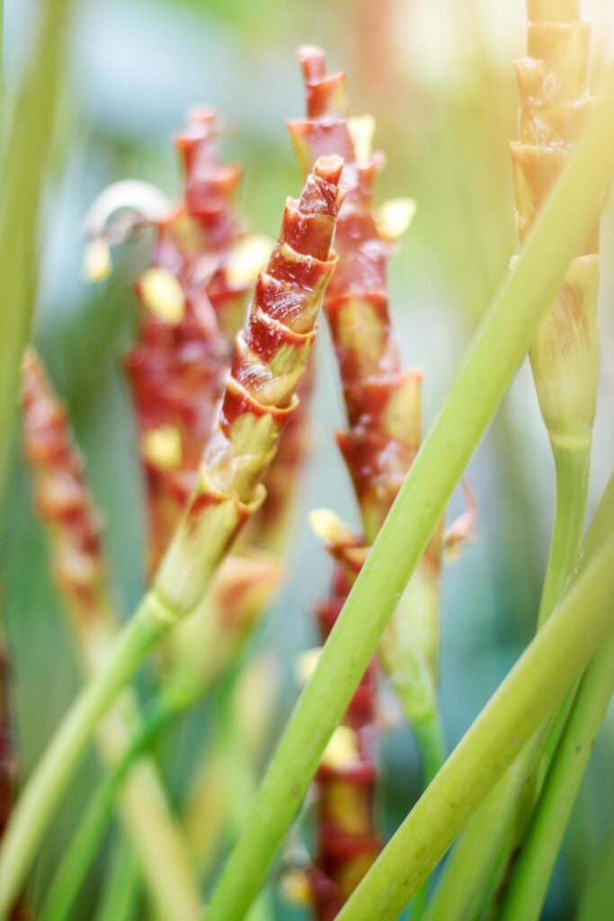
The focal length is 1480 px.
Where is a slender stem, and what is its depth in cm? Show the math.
Pixel: (565, 522)
Opposite edges: (538, 628), (578, 446)
Size in the image = sqrt((578 - 538)**2 + (628 - 446)**2) = 186 px
Actual size ~ 2.1 cm
Depth = focal length * actual size / size in the image = 1480 * 2.1 / 186 = 16.7 cm
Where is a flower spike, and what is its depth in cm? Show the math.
Pixel: (259, 385)
Opposite edges: (182, 610), (336, 156)
Size in the image = sqrt((336 - 182)**2 + (610 - 156)**2) = 479 px
Actual size ~ 5.4 cm
Depth = focal length * actual size / size in the image = 1480 * 5.4 / 479 = 16.7 cm
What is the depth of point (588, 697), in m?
0.167
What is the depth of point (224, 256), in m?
0.215
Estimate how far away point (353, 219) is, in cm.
17.9
